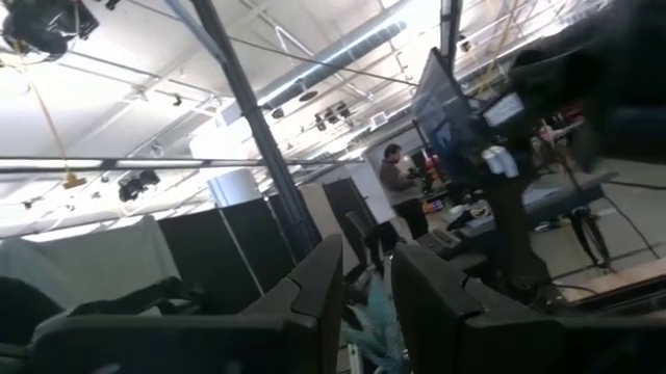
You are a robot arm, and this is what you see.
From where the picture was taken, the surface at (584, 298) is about 0.67 m away.
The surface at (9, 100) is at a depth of 2.61 m.
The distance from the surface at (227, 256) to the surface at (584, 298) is 2.76 m.
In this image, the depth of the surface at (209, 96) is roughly 3.81 m.
